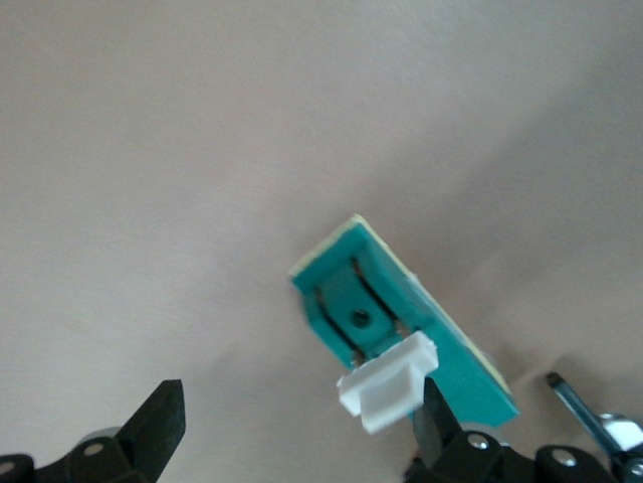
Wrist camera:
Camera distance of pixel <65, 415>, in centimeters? ~25 cm
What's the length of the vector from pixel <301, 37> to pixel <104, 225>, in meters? ~0.15 m
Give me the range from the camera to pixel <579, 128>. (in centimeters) ~18 cm
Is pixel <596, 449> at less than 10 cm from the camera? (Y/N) N
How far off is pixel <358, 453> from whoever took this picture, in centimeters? ~23 cm
